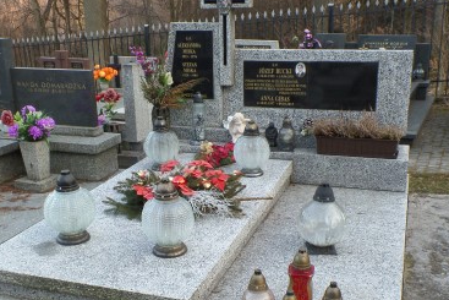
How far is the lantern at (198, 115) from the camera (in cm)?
387.9
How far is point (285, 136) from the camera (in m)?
3.603
